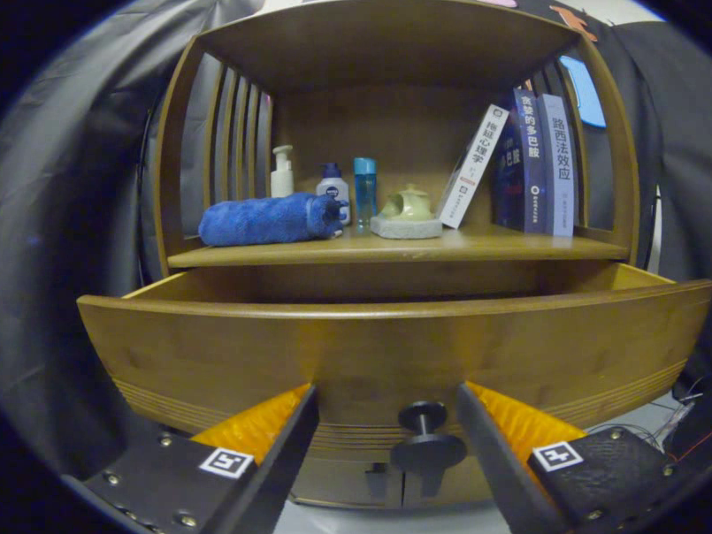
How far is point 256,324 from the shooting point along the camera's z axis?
0.466ft

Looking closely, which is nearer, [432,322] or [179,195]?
[432,322]

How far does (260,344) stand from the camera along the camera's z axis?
14.5 centimetres

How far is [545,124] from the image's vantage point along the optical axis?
30.3 cm

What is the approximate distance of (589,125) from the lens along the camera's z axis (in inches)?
20.00

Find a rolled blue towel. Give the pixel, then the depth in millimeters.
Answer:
(271, 219), 328 millimeters

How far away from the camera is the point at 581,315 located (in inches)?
4.79

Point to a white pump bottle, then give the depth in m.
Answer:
[281, 171], 0.520 m

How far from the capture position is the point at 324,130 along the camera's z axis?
572mm

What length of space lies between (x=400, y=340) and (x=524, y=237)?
0.930ft

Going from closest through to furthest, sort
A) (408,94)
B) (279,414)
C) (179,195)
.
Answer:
(279,414), (179,195), (408,94)

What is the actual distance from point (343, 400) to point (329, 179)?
0.472m

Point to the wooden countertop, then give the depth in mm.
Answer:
(526, 247), 253 mm

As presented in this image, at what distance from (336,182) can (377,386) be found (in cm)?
46.4

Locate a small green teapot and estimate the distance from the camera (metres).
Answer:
(409, 205), 0.339 metres

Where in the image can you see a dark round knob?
[425,441]

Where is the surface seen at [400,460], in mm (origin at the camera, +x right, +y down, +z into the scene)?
(18, 108, 111)

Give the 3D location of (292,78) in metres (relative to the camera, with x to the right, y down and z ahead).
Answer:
(-0.145, -0.442, 0.460)

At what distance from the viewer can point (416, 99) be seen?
1.731ft

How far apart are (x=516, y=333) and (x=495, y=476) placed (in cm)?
8.4

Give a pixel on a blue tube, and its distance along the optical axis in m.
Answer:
(364,189), 0.512 m

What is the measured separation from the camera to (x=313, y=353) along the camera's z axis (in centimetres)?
14.2

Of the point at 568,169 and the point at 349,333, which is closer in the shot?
the point at 349,333
